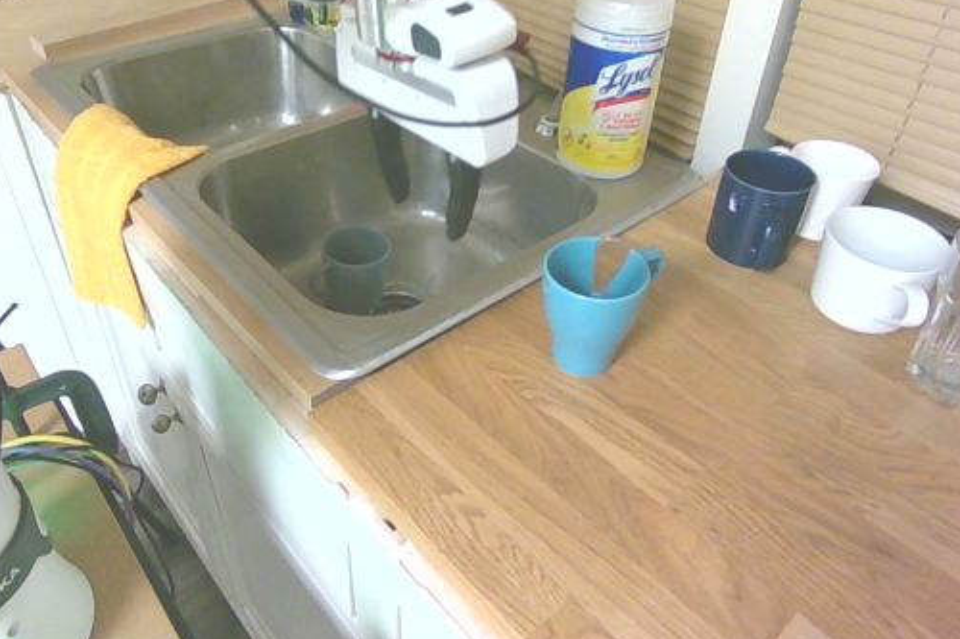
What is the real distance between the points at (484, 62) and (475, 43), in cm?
2.1
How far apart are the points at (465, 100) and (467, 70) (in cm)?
2.1
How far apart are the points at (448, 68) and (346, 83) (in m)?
0.178
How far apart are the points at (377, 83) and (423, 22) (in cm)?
11.6
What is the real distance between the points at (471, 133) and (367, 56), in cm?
14.2
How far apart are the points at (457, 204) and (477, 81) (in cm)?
12.8
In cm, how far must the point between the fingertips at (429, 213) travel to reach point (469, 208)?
5.9
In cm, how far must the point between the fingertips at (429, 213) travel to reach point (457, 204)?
6.7
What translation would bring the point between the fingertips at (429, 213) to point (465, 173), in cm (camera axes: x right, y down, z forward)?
2.8, -2.9, -8.1
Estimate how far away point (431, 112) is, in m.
0.584
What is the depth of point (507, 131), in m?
0.558
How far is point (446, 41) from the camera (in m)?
0.513
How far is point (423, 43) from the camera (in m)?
0.530
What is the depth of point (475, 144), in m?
0.551
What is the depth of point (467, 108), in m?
0.535
